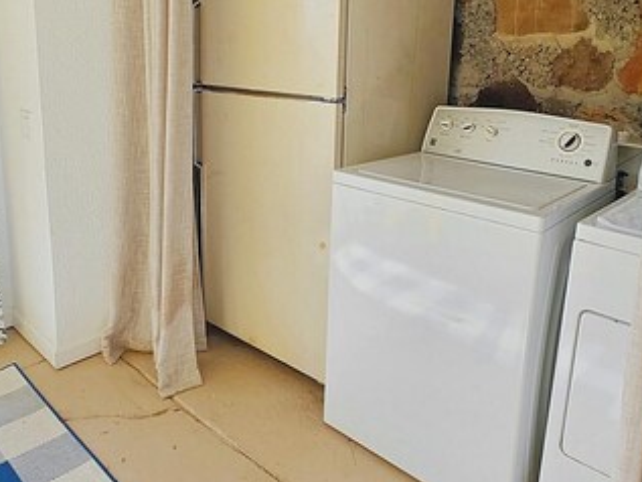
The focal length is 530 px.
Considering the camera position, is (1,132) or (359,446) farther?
(1,132)

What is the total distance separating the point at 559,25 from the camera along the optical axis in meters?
1.86

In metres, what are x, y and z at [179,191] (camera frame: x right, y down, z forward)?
(-0.52, -0.20, 1.99)

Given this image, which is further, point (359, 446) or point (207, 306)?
point (207, 306)

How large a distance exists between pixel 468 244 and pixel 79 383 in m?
1.62

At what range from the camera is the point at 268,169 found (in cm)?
202

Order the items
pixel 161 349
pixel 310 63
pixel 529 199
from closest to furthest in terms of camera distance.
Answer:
pixel 529 199 < pixel 310 63 < pixel 161 349

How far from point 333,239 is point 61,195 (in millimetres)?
1117

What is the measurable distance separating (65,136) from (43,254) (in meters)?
0.48

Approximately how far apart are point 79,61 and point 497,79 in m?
1.65

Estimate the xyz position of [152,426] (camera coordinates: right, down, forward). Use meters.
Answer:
(-0.57, 0.61, 1.99)

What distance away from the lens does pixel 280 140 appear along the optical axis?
1937 millimetres

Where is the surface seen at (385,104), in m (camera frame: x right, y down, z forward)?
(0.24, -0.52, 1.91)

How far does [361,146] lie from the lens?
1.88 meters

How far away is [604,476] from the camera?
1.32m

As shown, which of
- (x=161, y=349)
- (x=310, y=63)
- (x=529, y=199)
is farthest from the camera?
(x=161, y=349)

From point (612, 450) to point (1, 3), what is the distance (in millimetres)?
2503

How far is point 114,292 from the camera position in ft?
7.38

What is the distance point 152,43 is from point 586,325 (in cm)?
163

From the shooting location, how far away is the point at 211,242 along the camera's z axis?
2335mm

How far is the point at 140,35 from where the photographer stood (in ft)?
6.40

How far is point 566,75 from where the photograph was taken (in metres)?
1.90
